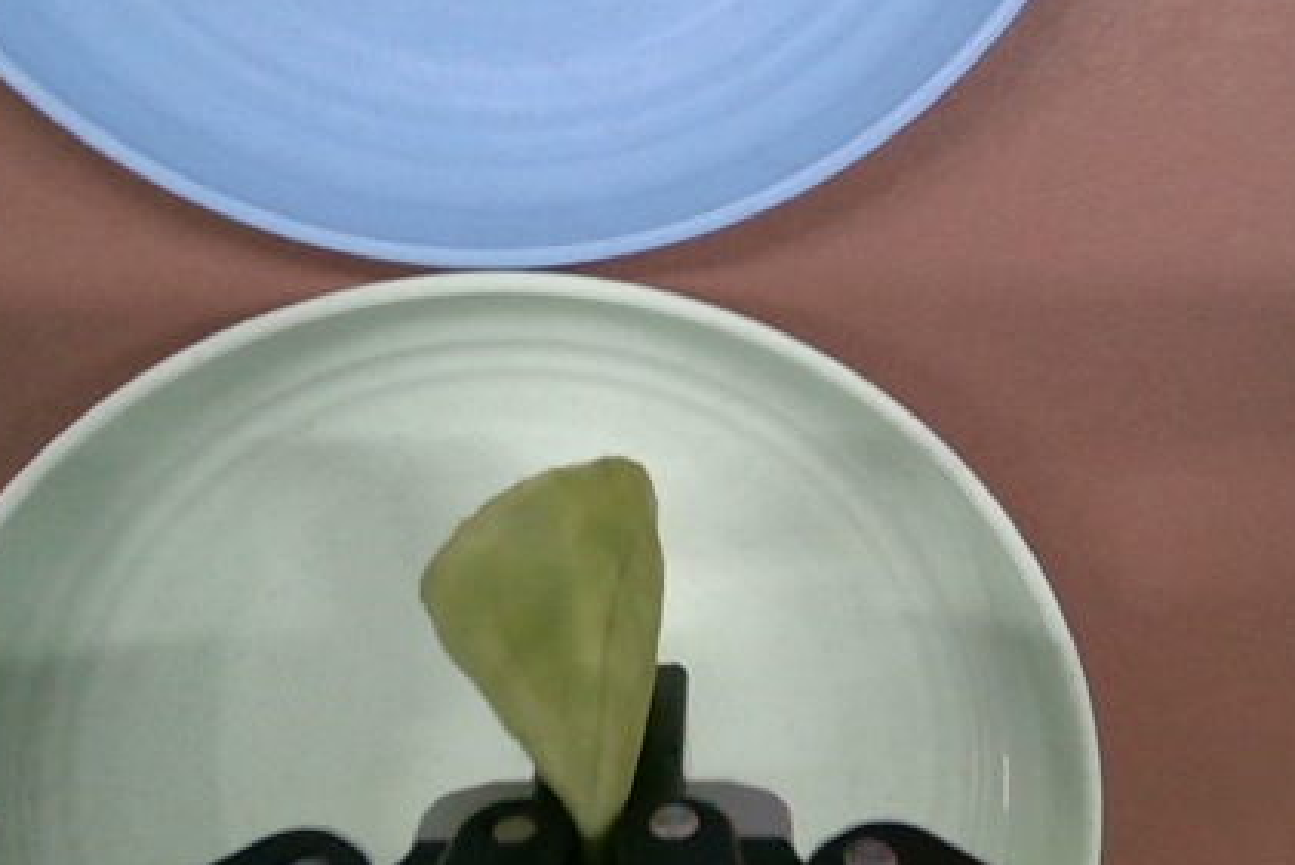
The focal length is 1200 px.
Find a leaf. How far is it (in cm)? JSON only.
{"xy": [542, 592], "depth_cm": 13.3}
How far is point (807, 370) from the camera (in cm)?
17.9
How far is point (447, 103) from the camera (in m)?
0.19
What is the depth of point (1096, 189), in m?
0.21
